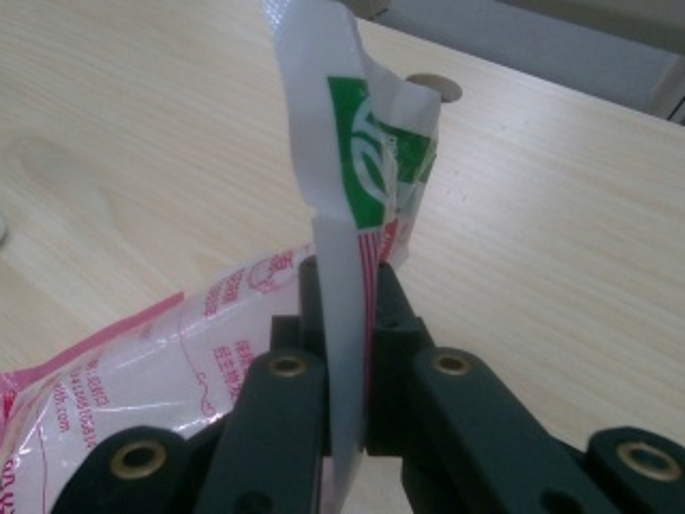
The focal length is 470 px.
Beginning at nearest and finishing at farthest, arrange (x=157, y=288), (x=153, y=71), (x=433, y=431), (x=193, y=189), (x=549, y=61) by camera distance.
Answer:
(x=433, y=431)
(x=157, y=288)
(x=193, y=189)
(x=153, y=71)
(x=549, y=61)

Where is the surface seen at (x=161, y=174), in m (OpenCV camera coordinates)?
(-0.118, -0.054, 0.293)

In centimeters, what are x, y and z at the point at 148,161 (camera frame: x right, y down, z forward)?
(-13.0, -6.4, 30.0)

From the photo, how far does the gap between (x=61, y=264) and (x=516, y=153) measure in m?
0.318

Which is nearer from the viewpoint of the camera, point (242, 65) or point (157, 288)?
point (157, 288)

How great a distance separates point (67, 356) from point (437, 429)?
0.197 metres

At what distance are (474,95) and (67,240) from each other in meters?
0.340

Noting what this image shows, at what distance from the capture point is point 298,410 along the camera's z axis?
0.060 m

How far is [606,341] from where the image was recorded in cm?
25.4

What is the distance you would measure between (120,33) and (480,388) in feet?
1.558

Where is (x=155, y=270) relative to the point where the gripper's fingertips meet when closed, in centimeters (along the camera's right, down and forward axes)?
(-9.8, 0.1, 12.9)

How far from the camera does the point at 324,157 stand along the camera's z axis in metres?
0.068

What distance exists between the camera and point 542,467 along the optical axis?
0.172ft

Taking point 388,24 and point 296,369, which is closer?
point 296,369

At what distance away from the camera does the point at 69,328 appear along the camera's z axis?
211mm

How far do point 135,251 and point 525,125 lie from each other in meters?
0.315

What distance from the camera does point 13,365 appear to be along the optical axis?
19.6 cm

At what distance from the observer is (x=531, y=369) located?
0.236m

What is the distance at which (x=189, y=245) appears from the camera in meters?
0.257

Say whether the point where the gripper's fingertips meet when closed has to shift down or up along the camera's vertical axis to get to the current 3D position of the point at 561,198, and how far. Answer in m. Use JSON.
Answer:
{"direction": "up", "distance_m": 0.047}

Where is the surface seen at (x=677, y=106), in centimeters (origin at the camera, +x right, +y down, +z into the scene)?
(90.4, -41.1, 135.4)

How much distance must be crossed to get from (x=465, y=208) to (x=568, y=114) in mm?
174

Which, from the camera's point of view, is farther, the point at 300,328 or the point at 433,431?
the point at 300,328

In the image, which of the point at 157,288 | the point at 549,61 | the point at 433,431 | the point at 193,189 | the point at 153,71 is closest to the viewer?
the point at 433,431

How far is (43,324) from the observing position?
0.211 m

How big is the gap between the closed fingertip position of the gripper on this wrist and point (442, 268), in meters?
0.169

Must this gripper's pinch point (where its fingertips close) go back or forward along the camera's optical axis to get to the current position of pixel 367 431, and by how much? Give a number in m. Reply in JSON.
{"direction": "back", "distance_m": 0.034}
